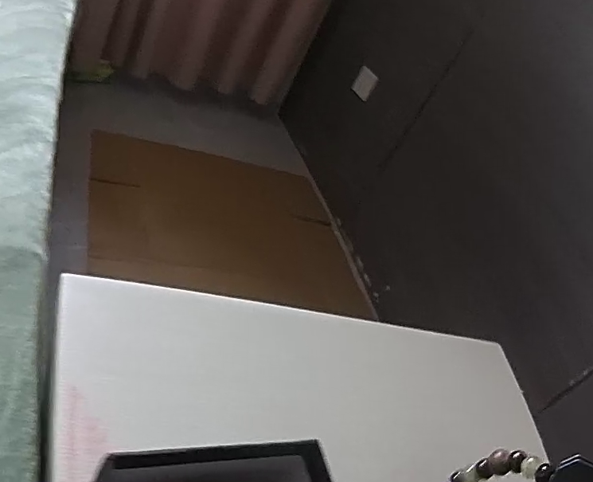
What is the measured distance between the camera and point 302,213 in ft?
4.609

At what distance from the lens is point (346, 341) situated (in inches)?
14.82

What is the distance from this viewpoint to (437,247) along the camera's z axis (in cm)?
109.3

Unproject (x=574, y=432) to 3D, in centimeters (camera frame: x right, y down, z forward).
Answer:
(49.2, 27.1, 69.6)

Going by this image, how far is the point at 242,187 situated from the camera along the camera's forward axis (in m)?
1.355

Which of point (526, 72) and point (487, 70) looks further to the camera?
point (487, 70)

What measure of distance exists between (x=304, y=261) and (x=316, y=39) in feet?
3.007

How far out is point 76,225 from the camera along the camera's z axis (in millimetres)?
960

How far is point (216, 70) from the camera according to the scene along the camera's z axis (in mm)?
1627

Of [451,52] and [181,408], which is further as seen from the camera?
[451,52]

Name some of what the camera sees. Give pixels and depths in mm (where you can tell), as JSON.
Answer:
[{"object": "black jewelry box", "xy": [312, 480]}, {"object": "white table", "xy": [240, 369], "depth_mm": 303}, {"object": "dark wall", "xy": [559, 98]}]

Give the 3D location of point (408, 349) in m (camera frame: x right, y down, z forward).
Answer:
(0.099, 0.088, 0.412)

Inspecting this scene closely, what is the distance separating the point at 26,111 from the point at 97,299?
262mm

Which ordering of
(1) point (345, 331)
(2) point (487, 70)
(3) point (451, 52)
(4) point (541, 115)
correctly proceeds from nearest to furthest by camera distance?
(1) point (345, 331) → (4) point (541, 115) → (2) point (487, 70) → (3) point (451, 52)

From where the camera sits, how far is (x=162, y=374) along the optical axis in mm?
271

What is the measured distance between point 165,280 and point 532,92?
0.868m

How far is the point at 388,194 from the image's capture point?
127.4cm

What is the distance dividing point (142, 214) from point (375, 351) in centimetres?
81.9
